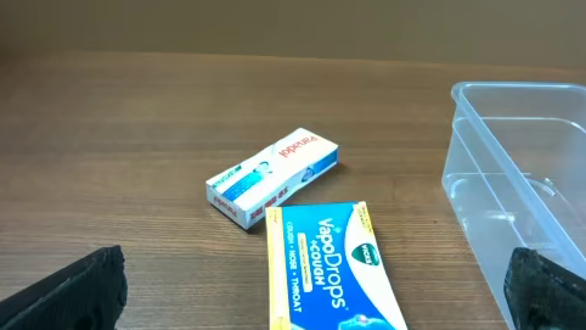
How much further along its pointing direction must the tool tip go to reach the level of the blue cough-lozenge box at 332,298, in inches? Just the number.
3.9
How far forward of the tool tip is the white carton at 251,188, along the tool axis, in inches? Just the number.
7.8
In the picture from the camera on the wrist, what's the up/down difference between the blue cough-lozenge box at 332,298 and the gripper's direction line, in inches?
5.0 down
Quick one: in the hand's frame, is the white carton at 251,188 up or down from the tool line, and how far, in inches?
4.5 down
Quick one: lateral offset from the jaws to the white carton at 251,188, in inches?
2.1 left
